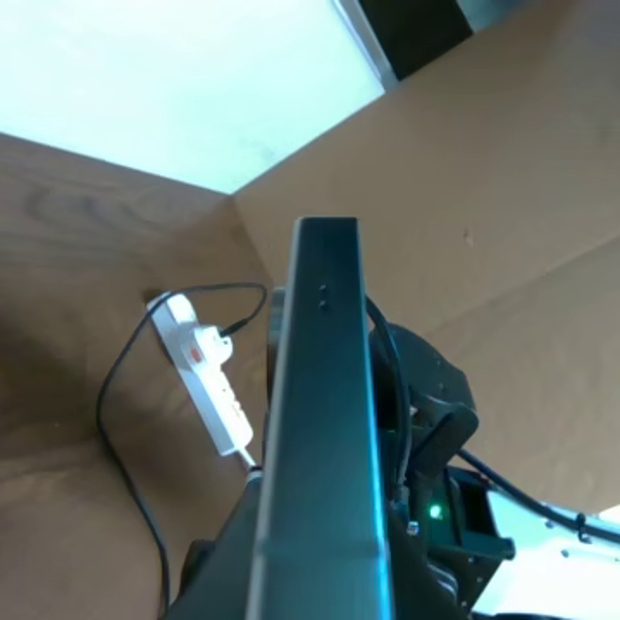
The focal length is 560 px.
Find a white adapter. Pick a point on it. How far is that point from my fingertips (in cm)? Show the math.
Where the fingertips would meet: at (324, 509), depth ≈ 9.5 cm
White adapter: at (200, 350), depth ≈ 65.4 cm
Ahead = object depth - fingertip depth = 65.4 - 9.5 = 55.9 cm
Right of the fingertips ≈ -15.0 cm
Down from the fingertips ≈ 1.2 cm
Distance = sqrt(ahead^2 + right^2 + down^2) = sqrt(55.9^2 + (-15.0)^2 + 1.2^2) = 57.9 cm
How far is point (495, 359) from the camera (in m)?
1.007
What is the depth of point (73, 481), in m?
0.461
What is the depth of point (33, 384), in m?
0.470
